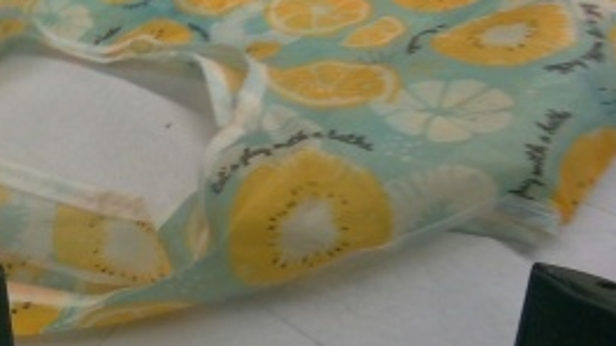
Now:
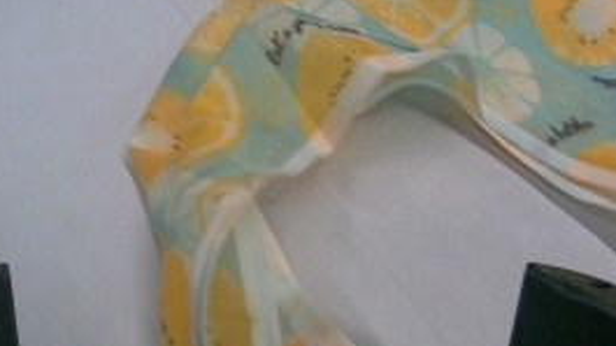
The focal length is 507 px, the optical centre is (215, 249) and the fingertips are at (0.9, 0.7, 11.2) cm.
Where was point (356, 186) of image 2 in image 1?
out of view
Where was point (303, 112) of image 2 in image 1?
out of view
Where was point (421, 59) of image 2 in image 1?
out of view
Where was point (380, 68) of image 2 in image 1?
out of view
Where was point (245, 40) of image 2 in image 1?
out of view
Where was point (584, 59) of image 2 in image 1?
out of view
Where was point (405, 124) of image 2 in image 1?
[17, 62]
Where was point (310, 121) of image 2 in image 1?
out of view
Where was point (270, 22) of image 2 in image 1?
out of view
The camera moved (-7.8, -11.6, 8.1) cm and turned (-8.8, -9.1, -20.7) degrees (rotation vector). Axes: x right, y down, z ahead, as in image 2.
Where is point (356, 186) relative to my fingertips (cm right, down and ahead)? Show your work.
Match in image 1: out of view, so can't triangulate
Estimated depth ~ 15.7 cm
Right of the camera = (x - centre x) * depth / focal length = (356 - 215) * 15.7 / 507 = 4.4 cm
Down from the camera = (y - centre y) * depth / focal length = (186 - 249) * 15.7 / 507 = -2.0 cm
From the fingertips = (right, down, depth) - fingertips = (4.4, -2.0, 15.7) - (0.9, 0.7, 11.2) = (3.5, -2.7, 4.5) cm
Between the fingers? no
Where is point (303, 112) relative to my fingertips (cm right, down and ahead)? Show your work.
Match in image 1: out of view, so can't triangulate
Estimated depth ~ 15.1 cm
Right of the camera = (x - centre x) * depth / focal length = (303 - 215) * 15.1 / 507 = 2.6 cm
Down from the camera = (y - centre y) * depth / focal length = (112 - 249) * 15.1 / 507 = -4.1 cm
From the fingertips = (right, down, depth) - fingertips = (2.6, -4.1, 15.1) - (0.9, 0.7, 11.2) = (1.7, -4.8, 3.9) cm
Between the fingers? no
